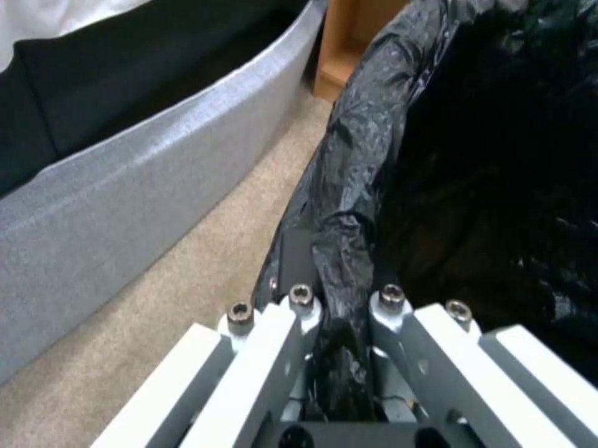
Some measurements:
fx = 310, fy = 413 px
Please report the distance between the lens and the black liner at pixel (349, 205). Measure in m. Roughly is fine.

0.11 metres

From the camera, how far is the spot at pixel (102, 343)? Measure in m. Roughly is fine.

0.42 metres

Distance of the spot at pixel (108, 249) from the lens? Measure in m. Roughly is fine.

0.41 metres

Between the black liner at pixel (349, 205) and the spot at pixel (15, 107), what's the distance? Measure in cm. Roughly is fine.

34 centimetres

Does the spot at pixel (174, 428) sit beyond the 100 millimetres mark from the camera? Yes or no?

no

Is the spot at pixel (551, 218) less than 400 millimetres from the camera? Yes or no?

yes

